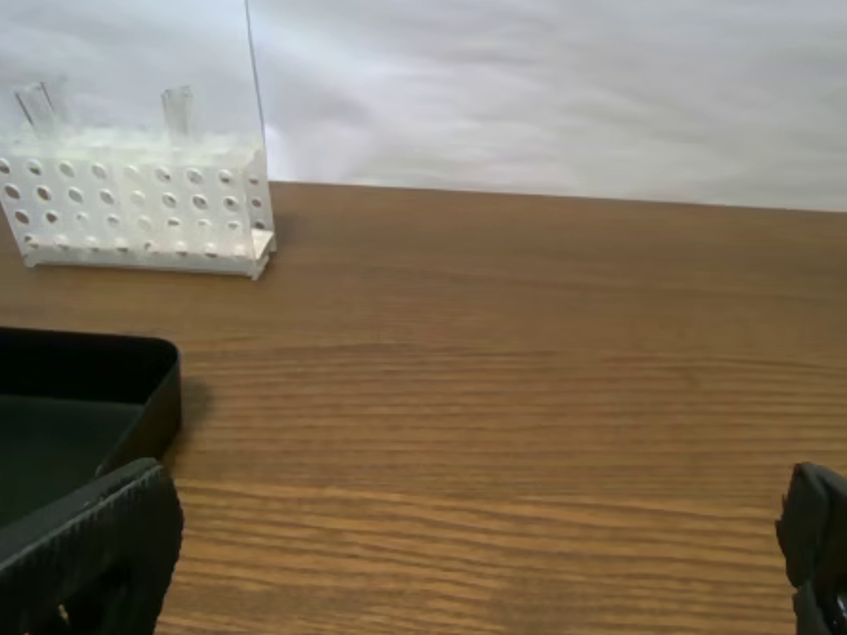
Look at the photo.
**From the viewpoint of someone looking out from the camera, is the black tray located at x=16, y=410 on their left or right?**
left

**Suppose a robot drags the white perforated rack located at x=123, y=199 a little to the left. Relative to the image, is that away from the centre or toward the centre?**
away from the centre

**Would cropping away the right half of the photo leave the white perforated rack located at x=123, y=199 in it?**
yes

